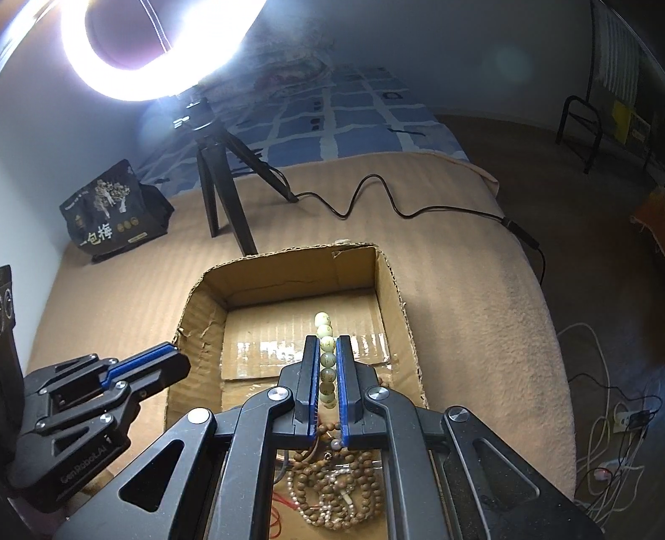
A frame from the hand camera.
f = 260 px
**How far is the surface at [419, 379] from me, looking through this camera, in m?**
0.137 m

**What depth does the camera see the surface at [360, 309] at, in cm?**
23.3 cm

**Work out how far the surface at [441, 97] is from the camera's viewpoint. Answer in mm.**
1164 mm

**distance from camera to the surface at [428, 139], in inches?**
17.3 in

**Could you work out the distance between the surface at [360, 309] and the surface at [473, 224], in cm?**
18.6 cm

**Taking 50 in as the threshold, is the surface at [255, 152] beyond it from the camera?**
no

